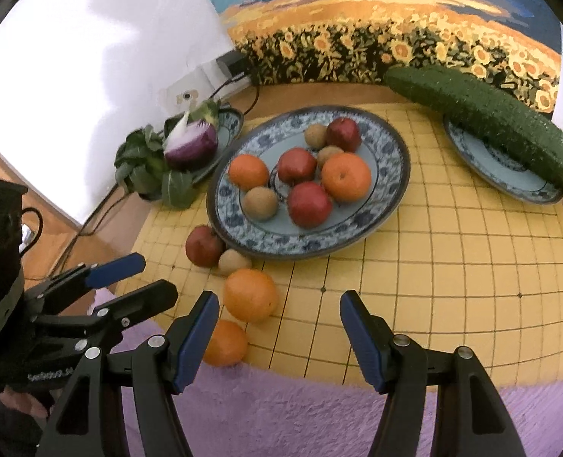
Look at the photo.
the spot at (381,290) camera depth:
0.132 m.
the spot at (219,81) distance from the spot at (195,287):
0.376 m.
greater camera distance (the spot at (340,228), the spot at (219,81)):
The spot at (219,81).
